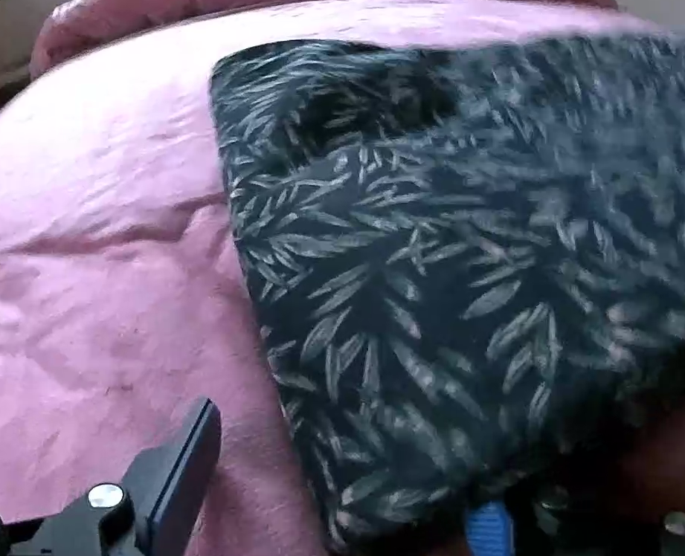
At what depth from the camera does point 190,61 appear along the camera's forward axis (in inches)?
18.99

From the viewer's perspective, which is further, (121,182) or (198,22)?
(198,22)

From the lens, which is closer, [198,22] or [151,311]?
[151,311]

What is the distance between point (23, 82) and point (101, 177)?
5.140 ft

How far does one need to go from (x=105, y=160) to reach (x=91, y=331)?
0.545 feet

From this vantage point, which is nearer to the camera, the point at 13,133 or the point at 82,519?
the point at 82,519

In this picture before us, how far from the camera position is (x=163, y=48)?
60.0cm

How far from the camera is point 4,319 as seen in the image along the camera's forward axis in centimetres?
18.4

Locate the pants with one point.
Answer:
(474,260)

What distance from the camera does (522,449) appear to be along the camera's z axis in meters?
0.075

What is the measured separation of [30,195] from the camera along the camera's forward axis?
10.52 inches

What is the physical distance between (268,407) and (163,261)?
9.8 cm

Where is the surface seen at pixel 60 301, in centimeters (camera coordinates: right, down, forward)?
(-13.4, 1.0, 18.9)

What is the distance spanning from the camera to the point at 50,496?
116 millimetres

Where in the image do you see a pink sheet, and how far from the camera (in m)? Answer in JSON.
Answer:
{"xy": [27, 282], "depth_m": 0.202}

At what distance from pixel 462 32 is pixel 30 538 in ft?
2.047

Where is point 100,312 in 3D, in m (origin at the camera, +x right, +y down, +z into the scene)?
(-0.106, 0.014, 0.181)

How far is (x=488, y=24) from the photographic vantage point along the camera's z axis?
1.868 ft

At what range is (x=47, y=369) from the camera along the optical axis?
6.28 inches
